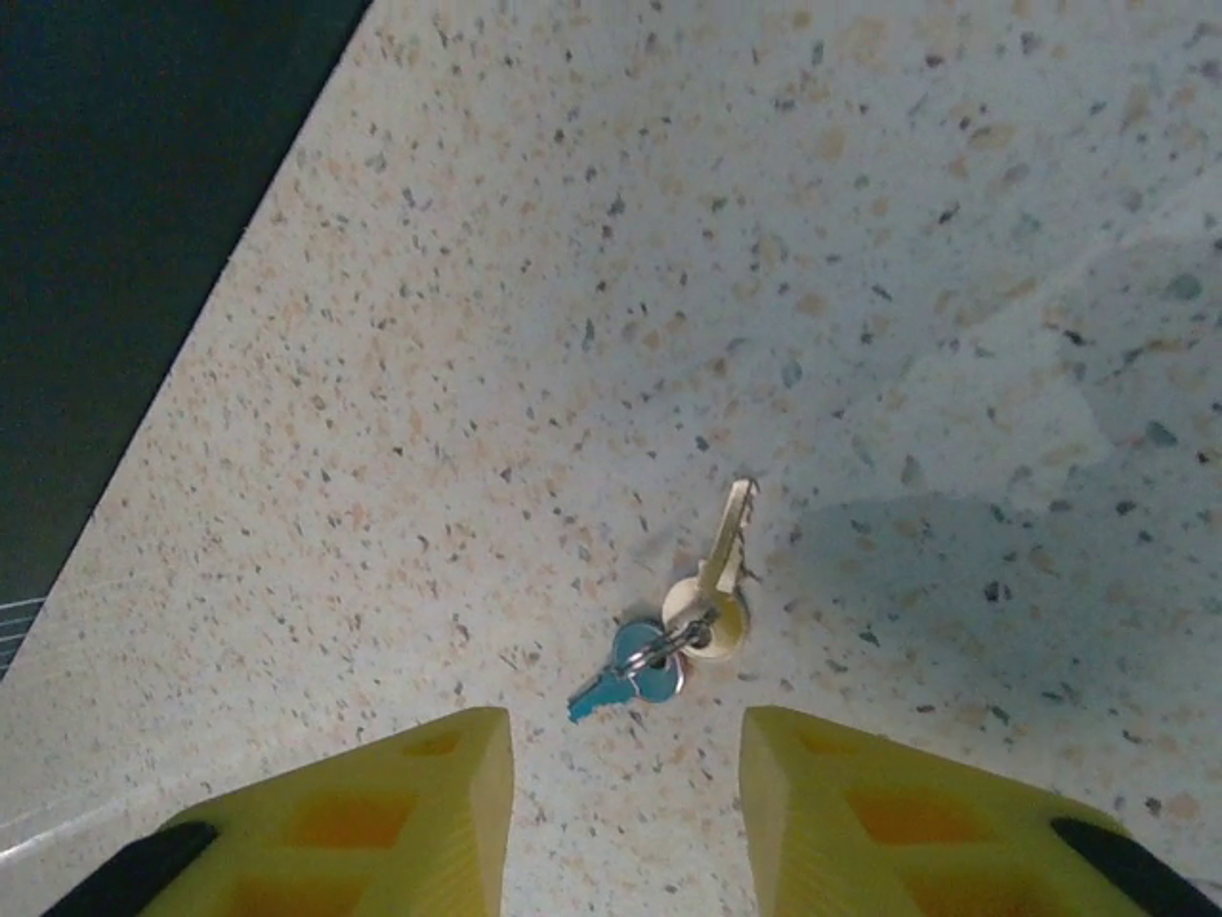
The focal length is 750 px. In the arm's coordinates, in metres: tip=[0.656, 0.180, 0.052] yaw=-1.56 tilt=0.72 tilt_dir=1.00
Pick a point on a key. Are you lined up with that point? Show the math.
Key: at (678, 619)
Where the gripper would land if it went straight down: (740, 670)
Offset right in the picture ≈ -0.011 m
Offset up in the picture ≈ 0.006 m
Picture right, in the arm's axes = (cos(yaw), sin(yaw)) = (cos(-1.56), sin(-1.56)) = (0.011, -1.000)
Picture up, in the arm's axes = (-sin(yaw), cos(yaw)) = (1.000, 0.011)
Move = offset right × picture right + offset up × picture up = -0.011 × (0.011, -1.000) + 0.006 × (1.000, 0.011) = (0.006, 0.011) m
Target = tip + move = (0.656, 0.180) + (0.006, 0.011) = (0.662, 0.191) m
Distance to move = √(0.006² + 0.011²) = 0.013 m
Lined up (within 0.02 m)? 0.013 < 0.02, so yes
